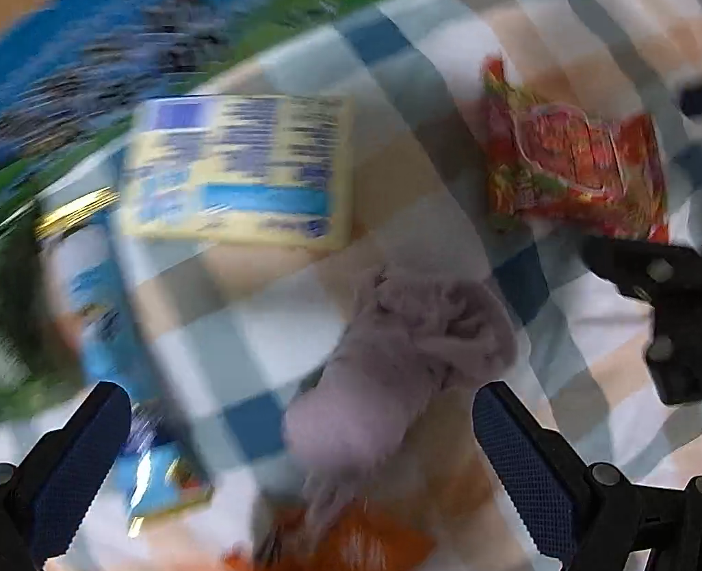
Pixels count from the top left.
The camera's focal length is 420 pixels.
What's the distance between the spot at (167,401) and the spot at (250,229) (centimetres)? No need to be exact. Write numbers in words.
Answer:
Ten centimetres.
Straight-line distance, the spot at (14,297) to the yellow-blue carton near (242,170) (centimetres)? No need to be exact. Write numbers in words.
Answer:
Fourteen centimetres.
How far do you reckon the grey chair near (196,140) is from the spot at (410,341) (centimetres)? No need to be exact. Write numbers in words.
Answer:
Not in frame.
Can the camera see the blue tube right now? Answer yes or no.
Answer:
Yes.
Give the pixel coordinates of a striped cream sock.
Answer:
No striped cream sock in this image.
